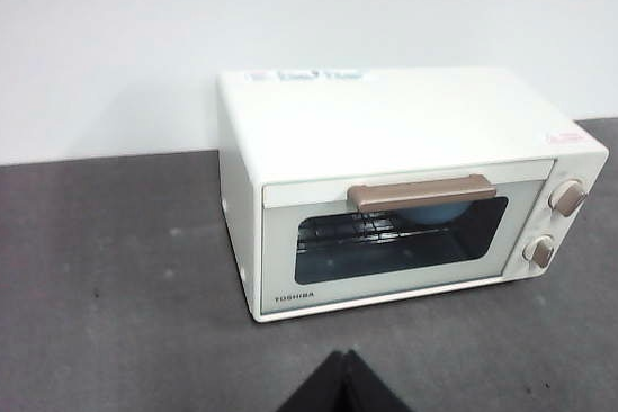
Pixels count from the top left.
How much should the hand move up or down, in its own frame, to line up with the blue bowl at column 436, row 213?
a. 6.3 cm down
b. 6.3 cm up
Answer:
a
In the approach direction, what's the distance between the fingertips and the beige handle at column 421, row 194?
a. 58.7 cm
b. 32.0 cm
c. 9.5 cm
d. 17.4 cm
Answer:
b
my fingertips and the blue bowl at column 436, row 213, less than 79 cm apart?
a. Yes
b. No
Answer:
a
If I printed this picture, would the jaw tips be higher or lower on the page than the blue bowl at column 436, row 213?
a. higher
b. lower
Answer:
b
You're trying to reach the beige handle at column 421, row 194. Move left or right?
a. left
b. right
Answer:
b
